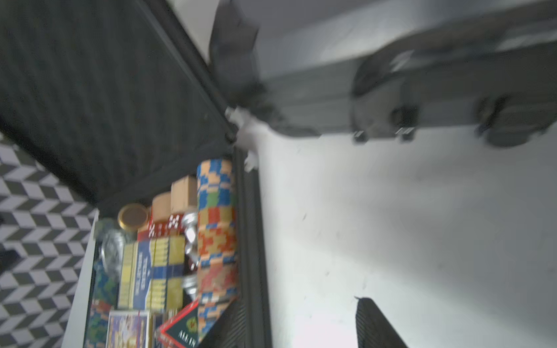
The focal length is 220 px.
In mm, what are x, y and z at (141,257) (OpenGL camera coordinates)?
(-150, -85, -239)

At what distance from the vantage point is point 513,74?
9.0 centimetres

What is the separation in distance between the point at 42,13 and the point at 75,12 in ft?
0.092

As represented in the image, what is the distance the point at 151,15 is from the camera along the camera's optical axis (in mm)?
143

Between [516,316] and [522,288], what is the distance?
13 mm

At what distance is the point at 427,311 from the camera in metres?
0.133

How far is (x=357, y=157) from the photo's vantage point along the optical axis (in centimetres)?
17.1

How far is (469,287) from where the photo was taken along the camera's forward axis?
12.6 centimetres

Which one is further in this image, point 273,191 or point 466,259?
point 273,191

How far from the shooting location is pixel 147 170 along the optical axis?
264 millimetres

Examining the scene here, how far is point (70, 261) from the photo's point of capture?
0.500 m

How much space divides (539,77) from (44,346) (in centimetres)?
81.8

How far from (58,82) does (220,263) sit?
210 millimetres

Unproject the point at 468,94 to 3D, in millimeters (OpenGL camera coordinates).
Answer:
(87, 34, -103)

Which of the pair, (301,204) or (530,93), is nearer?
(530,93)

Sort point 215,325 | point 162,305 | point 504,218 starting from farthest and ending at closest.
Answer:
point 162,305, point 504,218, point 215,325

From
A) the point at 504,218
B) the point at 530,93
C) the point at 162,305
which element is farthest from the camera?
the point at 162,305

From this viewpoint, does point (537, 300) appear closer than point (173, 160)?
Yes

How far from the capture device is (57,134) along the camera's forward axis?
249mm

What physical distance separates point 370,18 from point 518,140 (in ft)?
0.347

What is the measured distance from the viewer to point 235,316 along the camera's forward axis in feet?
0.258

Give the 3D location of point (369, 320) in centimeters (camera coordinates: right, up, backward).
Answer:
(3.1, -4.7, -7.6)

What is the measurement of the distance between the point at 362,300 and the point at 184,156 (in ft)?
0.691
